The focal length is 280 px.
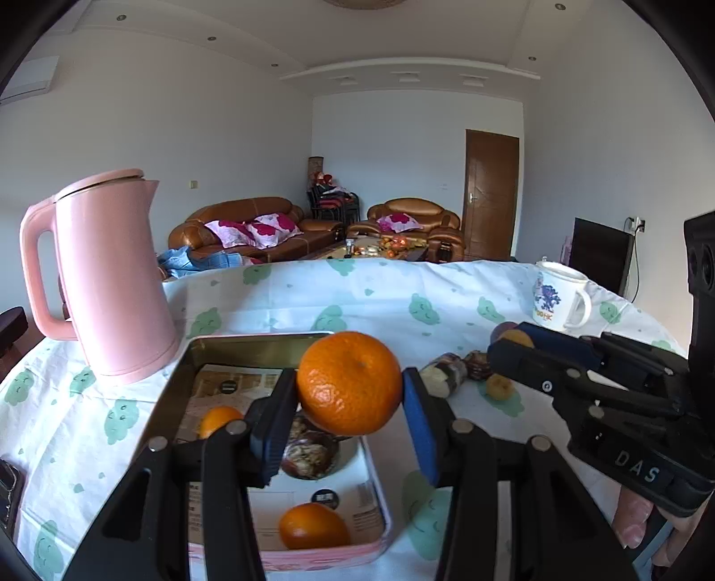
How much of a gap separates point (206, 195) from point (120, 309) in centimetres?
289.5

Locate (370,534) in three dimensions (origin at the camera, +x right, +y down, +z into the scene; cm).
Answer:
(1.2, 13.8, 12.1)

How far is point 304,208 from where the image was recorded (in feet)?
14.054

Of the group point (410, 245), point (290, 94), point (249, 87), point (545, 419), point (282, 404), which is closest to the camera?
point (282, 404)

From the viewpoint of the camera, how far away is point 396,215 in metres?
3.522

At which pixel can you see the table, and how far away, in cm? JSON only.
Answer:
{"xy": [313, 291], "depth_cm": 39.8}

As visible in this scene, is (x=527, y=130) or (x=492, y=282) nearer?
(x=492, y=282)

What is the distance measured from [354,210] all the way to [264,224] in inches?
74.26

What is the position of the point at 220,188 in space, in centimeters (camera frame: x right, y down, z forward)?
(-147.5, -133.7, 266.8)

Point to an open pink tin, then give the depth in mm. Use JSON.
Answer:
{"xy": [250, 349], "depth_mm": 258}

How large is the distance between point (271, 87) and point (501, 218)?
13.185ft

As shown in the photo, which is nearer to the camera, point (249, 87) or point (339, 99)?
point (249, 87)

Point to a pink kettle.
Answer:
(107,277)

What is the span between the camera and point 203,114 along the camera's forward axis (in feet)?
6.900

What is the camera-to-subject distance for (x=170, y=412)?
170mm

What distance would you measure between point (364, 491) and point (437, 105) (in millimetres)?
4758

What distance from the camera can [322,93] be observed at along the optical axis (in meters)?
3.648

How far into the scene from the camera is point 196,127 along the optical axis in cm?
208.8

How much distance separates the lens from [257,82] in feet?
8.606

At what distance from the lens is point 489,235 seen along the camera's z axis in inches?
150.61
